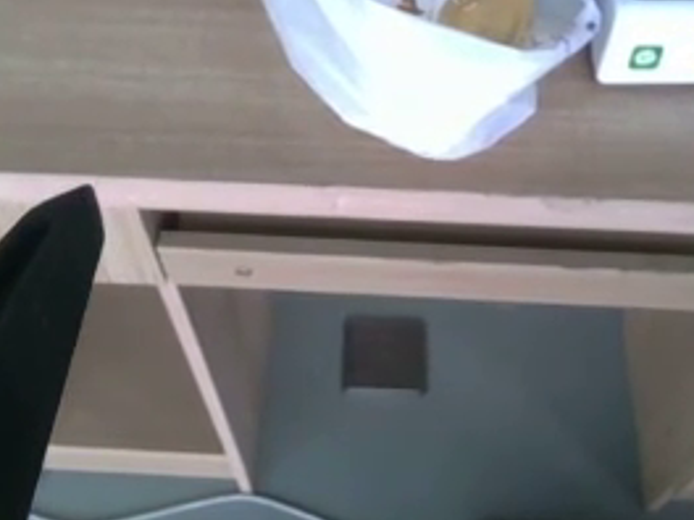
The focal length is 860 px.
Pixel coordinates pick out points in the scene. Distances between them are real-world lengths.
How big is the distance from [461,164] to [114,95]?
0.21 metres

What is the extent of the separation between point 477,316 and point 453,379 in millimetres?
107

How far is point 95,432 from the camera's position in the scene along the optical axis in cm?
101.9

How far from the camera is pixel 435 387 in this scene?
46.80 inches

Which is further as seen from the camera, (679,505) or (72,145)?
(679,505)

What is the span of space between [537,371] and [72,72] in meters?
0.85

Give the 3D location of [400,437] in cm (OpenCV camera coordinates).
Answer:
(7.4, 23.7, 115.4)

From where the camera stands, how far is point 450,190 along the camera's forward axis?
0.47 meters

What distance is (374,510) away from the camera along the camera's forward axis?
1106 mm

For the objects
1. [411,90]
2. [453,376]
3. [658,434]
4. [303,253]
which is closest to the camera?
[411,90]

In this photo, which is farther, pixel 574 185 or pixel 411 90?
pixel 574 185

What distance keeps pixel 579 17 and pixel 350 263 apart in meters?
0.21

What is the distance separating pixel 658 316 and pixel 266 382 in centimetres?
51.9

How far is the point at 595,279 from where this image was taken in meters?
0.57

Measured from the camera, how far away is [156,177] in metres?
0.47

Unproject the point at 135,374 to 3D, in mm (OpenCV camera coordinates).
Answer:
(-254, 140, 1050)

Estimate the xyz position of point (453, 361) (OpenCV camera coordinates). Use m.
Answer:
(0.151, 0.143, 1.209)

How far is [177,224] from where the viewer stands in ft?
1.91

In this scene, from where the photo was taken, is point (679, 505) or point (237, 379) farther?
point (679, 505)

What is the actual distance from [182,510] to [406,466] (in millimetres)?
293

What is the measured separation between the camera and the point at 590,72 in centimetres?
51.9

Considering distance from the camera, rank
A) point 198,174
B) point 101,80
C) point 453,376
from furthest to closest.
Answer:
point 453,376 > point 101,80 > point 198,174

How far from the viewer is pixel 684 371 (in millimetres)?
959
